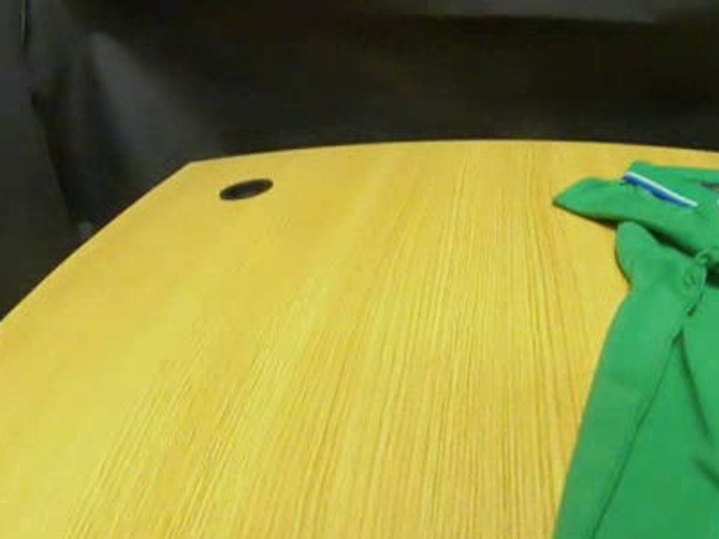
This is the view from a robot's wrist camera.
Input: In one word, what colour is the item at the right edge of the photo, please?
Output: Green
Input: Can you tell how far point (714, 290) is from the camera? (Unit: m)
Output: It's about 0.257 m away.
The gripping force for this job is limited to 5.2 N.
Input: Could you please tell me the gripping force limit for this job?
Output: The gripping force limit is 5.2 N.
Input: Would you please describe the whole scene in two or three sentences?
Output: A light wooden table fills most of the view, with a small dark oval spot near its far left corner. A green shirt with a collar lies at the right, partly out of view. Behind the table is a dark backdrop.
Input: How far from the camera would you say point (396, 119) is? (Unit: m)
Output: I'd estimate 0.661 m.
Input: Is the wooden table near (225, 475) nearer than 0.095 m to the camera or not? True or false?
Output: False.
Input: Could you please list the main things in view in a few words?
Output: Wooden table, green shirt, dark backdrop.
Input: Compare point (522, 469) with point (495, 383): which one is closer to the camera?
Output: Pretty sure it's point (522, 469).
